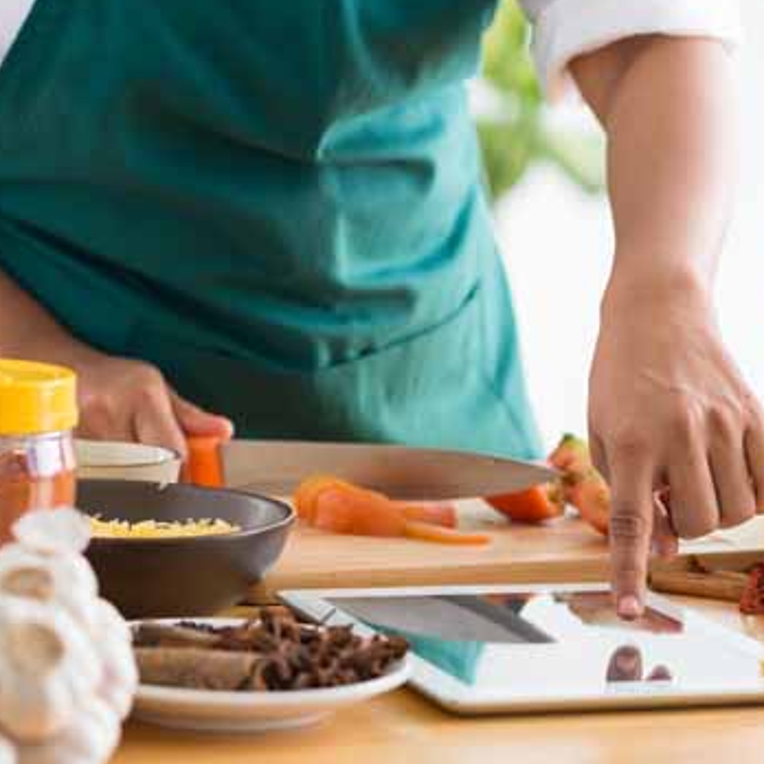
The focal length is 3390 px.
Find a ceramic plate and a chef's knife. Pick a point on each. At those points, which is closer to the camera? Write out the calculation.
Ceramic plate: pixel (253, 703), depth ~ 140.2 cm
Chef's knife: pixel (369, 466), depth ~ 197.4 cm
Compare the depths: 140.2 < 197.4
Closer: ceramic plate
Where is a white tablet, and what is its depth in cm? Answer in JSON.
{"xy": [565, 650], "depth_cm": 156.1}
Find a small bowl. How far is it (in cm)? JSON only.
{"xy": [187, 556], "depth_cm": 156.4}
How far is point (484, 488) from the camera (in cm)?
194.3
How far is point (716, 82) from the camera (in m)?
1.901
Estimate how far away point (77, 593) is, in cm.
131.2
